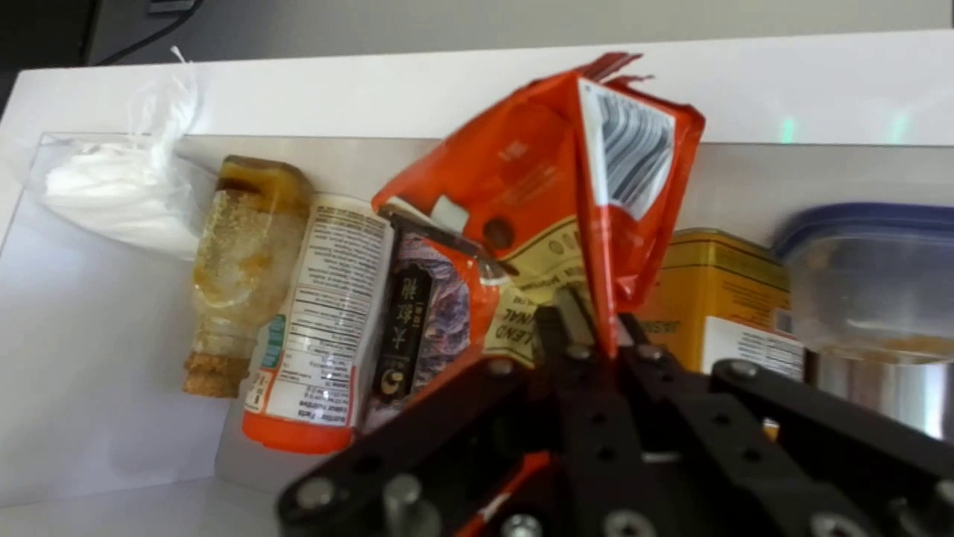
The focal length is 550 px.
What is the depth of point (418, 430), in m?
0.100
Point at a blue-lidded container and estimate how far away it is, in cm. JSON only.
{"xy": [873, 283], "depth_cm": 21.6}
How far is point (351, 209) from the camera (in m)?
0.308
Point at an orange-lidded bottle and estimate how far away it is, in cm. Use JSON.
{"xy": [321, 321], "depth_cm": 29.6}
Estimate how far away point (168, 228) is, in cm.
29.1
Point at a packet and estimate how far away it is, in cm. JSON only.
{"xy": [507, 171], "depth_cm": 15.2}
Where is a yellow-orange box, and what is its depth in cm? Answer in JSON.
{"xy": [718, 290], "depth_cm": 25.6}
